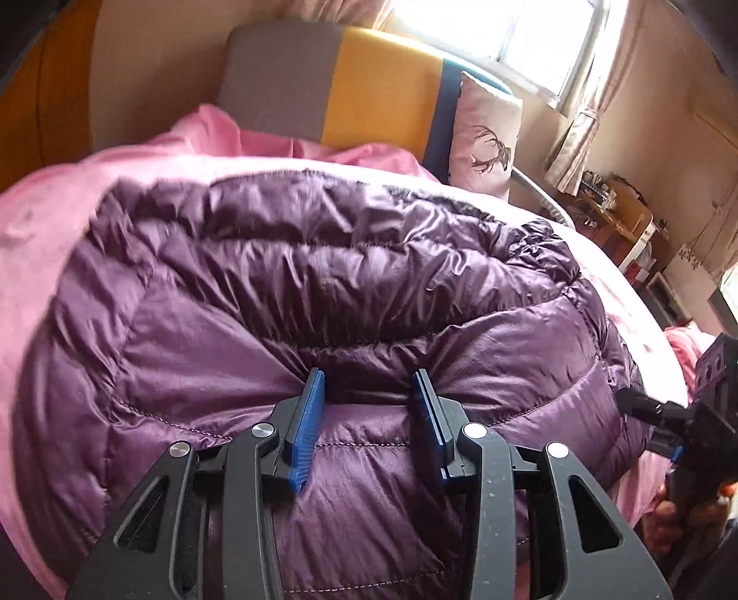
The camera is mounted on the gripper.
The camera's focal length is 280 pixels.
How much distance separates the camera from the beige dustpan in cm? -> Beige dustpan not found
distance camera the deer-print pillow
[cm] -> 82.8 cm
